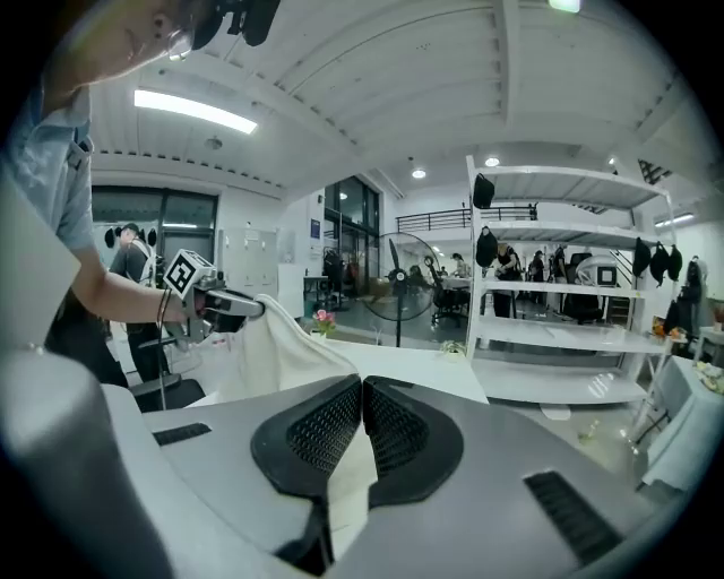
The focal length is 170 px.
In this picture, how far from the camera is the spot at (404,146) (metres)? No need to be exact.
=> Roughly 1.73 metres.
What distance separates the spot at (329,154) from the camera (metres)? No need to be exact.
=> Somewhere near 2.11 metres.
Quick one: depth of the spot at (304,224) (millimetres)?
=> Maybe 3625 millimetres.
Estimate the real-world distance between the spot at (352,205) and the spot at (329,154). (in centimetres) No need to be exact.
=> Roughly 350 centimetres in a straight line.
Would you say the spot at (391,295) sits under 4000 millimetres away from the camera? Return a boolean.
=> True
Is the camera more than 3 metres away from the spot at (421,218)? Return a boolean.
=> True
